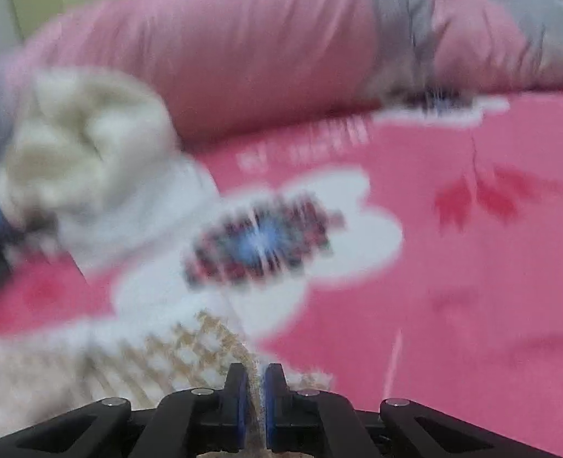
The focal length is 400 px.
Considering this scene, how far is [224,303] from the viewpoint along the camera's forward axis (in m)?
0.283

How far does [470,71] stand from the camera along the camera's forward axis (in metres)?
0.595

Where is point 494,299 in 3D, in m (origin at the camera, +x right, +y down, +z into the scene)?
(0.131, 0.039, 0.225)

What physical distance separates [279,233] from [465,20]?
0.522 m

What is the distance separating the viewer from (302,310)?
0.856ft

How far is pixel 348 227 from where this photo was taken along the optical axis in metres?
0.340

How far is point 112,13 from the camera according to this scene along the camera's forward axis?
488 millimetres

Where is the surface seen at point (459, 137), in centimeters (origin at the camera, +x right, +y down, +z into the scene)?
(22.0, -11.7, 46.8)

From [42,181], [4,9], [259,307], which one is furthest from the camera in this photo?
[4,9]

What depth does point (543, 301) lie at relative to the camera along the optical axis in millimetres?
210

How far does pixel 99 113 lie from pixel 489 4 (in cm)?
66.8

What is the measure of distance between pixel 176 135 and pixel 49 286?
0.284 meters

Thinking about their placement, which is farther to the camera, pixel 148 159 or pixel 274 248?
pixel 148 159

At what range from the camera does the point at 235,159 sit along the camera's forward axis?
53.2 centimetres

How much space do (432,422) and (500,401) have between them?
0.386ft

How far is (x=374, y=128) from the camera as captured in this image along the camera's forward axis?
54.0 cm

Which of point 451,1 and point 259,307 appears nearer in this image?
point 259,307

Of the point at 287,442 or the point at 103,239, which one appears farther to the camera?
the point at 103,239

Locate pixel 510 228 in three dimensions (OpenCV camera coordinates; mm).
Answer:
(178, -5, 286)

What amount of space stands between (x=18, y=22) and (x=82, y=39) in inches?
76.25

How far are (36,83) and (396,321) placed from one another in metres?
0.486

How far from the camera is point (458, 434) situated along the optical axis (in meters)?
0.071

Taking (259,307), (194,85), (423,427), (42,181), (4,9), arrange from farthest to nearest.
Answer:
1. (4,9)
2. (194,85)
3. (42,181)
4. (259,307)
5. (423,427)
